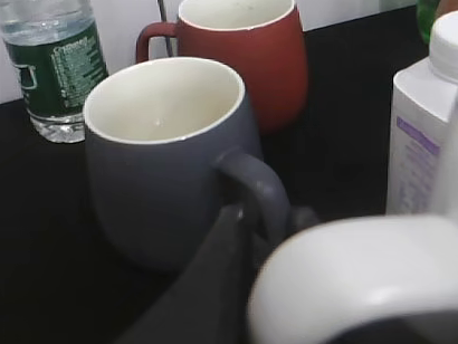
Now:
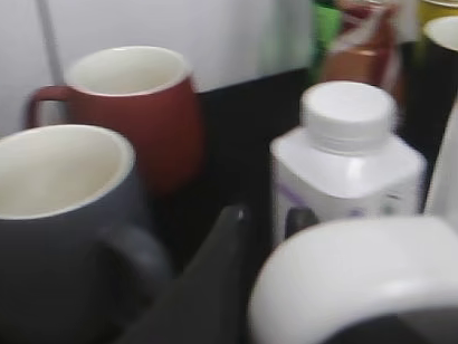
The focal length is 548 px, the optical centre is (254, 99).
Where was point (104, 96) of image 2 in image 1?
[213, 30]
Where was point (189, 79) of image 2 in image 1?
[297, 15]
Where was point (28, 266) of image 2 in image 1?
[151, 188]
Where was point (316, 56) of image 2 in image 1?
out of view
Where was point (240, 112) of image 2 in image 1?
[345, 52]
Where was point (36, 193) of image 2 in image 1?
[152, 123]
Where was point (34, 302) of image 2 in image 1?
[156, 223]
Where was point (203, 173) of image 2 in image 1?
[309, 112]
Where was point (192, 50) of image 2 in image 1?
out of view
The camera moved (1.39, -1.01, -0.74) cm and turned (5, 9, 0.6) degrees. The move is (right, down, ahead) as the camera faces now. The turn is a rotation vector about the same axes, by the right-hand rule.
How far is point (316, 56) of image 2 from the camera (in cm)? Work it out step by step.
In image 1: out of view, so can't triangulate
Depth ≈ 46.8 cm
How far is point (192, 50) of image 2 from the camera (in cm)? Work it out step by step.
In image 1: out of view, so can't triangulate
Depth ≈ 48.5 cm
